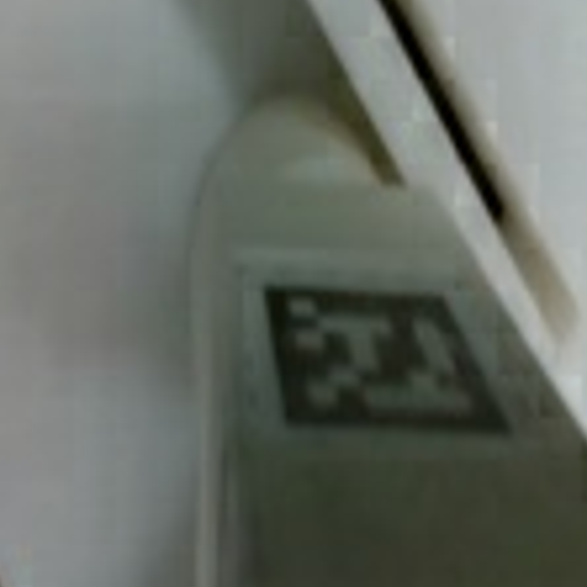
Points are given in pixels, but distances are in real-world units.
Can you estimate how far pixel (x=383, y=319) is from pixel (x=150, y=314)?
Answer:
56 mm
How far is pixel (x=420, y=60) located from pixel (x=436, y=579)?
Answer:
56 mm
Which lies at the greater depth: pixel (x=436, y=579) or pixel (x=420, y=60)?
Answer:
Pixel (x=420, y=60)
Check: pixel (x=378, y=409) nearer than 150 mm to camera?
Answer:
Yes
